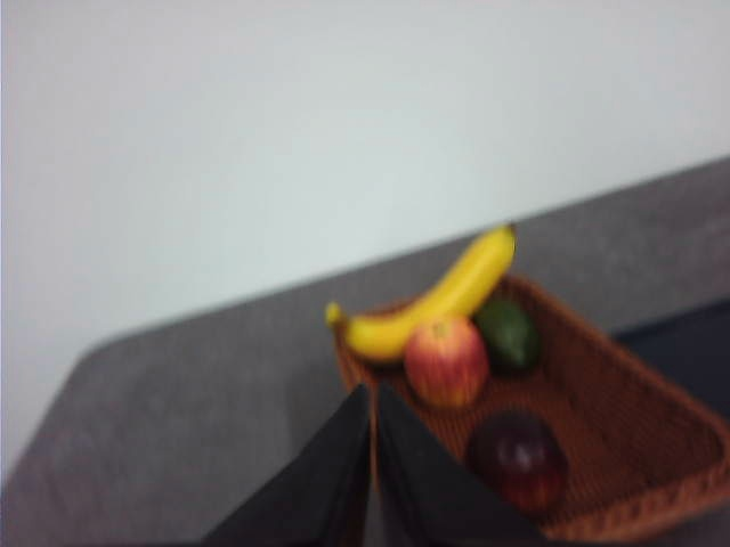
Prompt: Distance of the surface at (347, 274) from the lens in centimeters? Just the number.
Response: 75.6

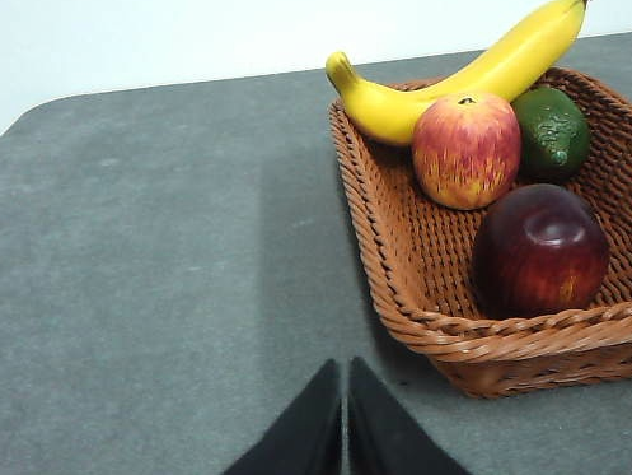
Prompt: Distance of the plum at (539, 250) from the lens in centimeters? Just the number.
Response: 25.3

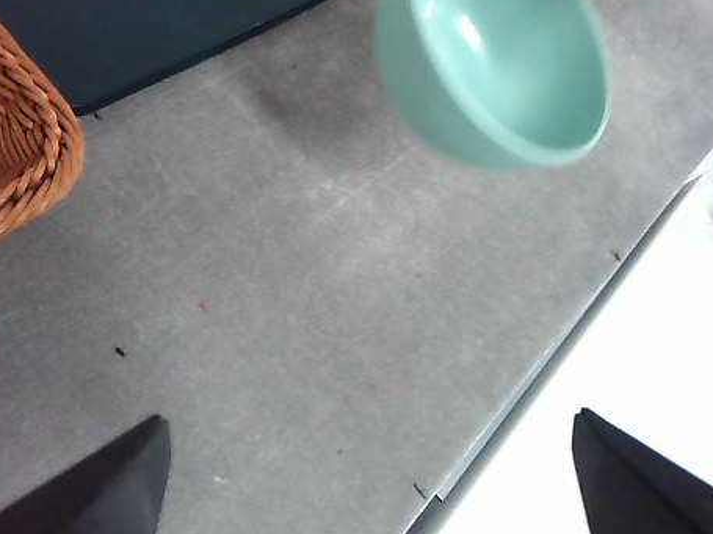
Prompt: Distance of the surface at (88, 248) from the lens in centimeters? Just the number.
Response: 33.4

